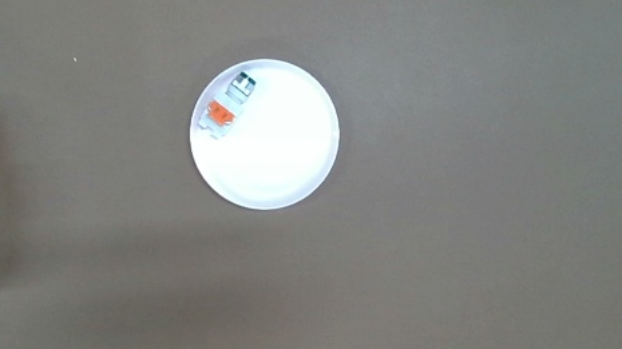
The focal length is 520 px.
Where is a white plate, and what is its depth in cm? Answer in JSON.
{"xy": [277, 153], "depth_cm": 65.7}
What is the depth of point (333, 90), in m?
0.650
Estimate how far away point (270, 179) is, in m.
0.661
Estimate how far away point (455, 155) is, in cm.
65.7
